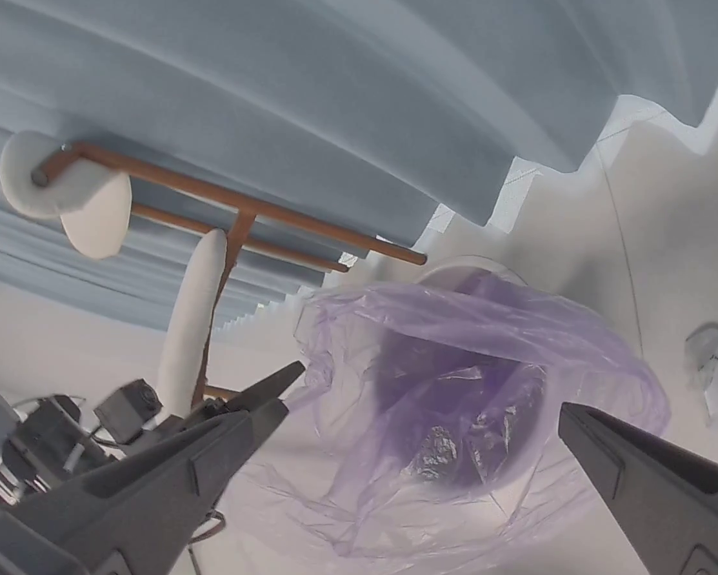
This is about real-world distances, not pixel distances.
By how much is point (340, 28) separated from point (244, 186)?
1.037 feet

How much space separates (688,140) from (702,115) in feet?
0.189

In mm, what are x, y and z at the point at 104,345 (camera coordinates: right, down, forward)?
(-2111, 512, 2453)

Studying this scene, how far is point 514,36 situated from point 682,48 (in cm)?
18.6

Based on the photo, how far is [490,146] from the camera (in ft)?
1.632

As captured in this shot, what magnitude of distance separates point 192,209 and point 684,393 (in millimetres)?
962

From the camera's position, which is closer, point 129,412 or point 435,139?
point 129,412

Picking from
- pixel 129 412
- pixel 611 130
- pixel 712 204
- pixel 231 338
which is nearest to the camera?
pixel 129 412

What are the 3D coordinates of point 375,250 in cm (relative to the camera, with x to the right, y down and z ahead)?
(3.2, -7.6, 68.1)

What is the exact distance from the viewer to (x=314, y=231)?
2.015 ft

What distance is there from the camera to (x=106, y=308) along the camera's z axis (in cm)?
216.9

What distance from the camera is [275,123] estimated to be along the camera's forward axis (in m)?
0.514

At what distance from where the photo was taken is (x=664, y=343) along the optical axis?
0.307m

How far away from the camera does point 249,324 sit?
1715 mm

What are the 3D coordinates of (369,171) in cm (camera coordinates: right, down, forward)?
(1.8, -21.8, 61.2)

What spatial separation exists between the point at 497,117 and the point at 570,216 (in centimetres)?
20.6

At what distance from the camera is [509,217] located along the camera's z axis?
1.846 feet

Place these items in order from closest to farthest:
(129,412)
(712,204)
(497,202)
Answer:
(129,412), (712,204), (497,202)

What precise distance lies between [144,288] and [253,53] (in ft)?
4.629

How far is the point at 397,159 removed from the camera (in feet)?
1.474

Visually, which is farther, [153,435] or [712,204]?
[712,204]

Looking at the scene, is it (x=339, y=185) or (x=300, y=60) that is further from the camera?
(x=339, y=185)

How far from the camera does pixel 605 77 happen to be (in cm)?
33.7
